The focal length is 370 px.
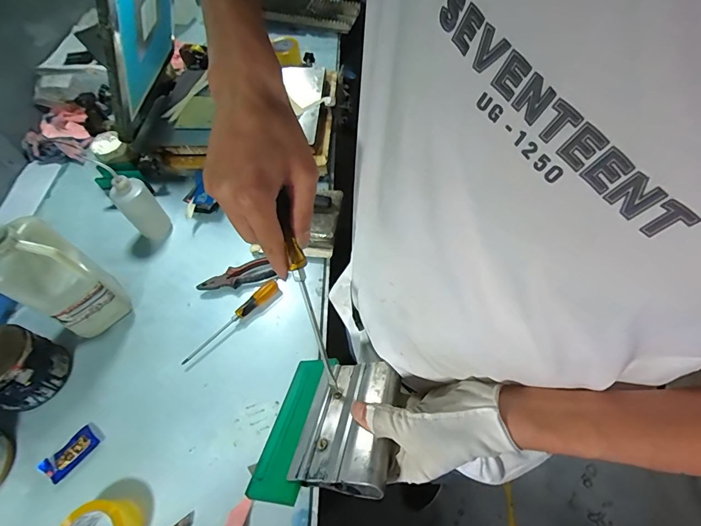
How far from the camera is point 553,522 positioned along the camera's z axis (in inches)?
47.10

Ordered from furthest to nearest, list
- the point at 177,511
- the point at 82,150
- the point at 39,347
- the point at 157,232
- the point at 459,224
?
the point at 82,150 > the point at 157,232 > the point at 39,347 > the point at 177,511 > the point at 459,224

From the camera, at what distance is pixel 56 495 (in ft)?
2.06

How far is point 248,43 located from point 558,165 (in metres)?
0.23

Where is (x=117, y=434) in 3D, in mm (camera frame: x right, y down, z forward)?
(-431, 316, 678)

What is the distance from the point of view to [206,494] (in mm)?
623

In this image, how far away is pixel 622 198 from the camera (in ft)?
0.49

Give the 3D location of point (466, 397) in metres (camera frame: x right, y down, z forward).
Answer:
(0.098, 0.114, 0.311)

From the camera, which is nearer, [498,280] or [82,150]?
[498,280]

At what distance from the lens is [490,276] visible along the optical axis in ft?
0.79

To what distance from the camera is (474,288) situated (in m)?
0.26

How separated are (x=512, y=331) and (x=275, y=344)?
0.58m

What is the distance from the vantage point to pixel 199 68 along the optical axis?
3.684ft

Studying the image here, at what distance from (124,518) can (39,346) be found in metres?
0.35

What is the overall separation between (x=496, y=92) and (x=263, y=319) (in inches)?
27.36

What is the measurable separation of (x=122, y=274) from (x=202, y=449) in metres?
0.44

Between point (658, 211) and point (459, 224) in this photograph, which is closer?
point (658, 211)

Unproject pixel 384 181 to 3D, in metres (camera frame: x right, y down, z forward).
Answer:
(0.026, -0.063, 0.287)

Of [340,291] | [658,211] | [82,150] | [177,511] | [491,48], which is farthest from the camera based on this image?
[82,150]

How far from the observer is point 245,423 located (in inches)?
26.81

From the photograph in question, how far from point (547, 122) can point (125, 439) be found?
0.81 meters

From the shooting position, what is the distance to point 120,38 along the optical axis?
2.313ft

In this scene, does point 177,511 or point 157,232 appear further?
point 157,232
